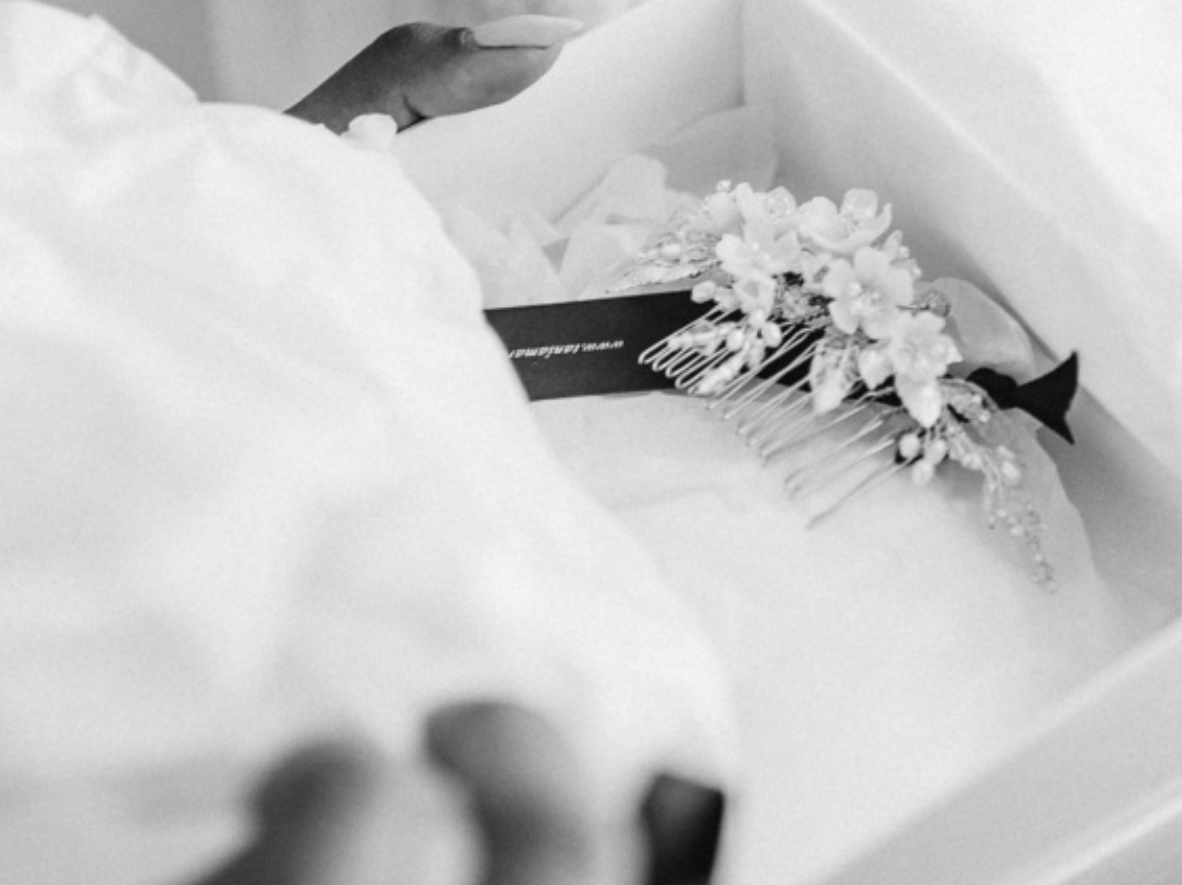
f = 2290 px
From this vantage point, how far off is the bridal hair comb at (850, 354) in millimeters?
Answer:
500 mm, roughly.
